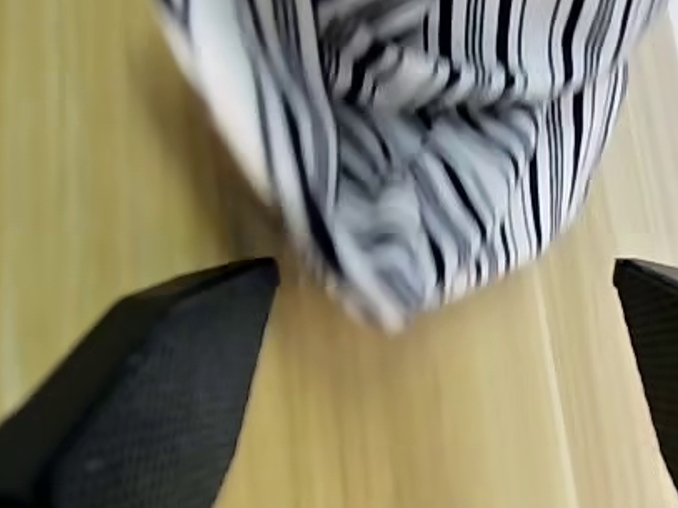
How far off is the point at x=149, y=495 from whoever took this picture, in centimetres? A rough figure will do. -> 6 cm or so.
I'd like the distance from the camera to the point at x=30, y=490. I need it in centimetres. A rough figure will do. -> It's roughly 5 cm from the lens.
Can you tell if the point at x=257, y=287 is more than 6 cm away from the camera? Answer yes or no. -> yes
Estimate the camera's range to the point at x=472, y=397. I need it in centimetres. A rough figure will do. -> 17 cm from the camera.
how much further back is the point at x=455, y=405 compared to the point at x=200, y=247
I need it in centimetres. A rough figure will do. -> The gap is 5 cm.
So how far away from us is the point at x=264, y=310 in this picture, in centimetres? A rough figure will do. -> 9 cm.
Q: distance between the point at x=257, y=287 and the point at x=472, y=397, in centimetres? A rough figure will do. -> It comes to 11 cm.
